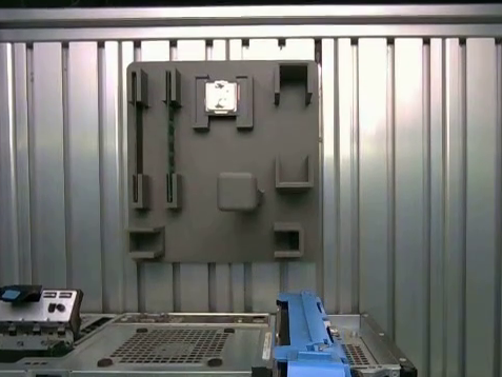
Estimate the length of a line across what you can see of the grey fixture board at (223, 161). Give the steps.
Real span ≈ 21.5 cm
Edges: (223, 62), (223, 261)
Span in the image = 261 - 62 = 199 px
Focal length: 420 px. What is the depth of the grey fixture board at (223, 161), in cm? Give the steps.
Distance from the camera = focal length · real span / span in the image = 420 · 21.5 / 199 = 45.4 cm
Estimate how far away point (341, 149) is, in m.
0.460
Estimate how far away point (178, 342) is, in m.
0.352
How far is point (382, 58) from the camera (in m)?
0.458
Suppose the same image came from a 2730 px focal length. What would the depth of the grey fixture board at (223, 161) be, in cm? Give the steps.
Distance from the camera = focal length · real span / span in the image = 2730 · 21.5 / 199 = 294.9 cm
